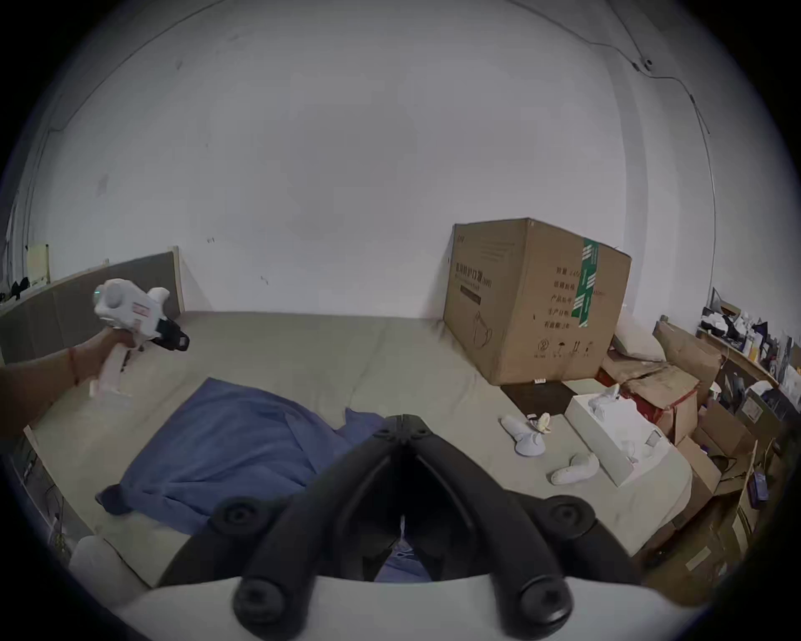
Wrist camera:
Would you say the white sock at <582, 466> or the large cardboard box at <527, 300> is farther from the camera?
The large cardboard box

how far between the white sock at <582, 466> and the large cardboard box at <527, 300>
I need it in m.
Roughly 0.440 meters

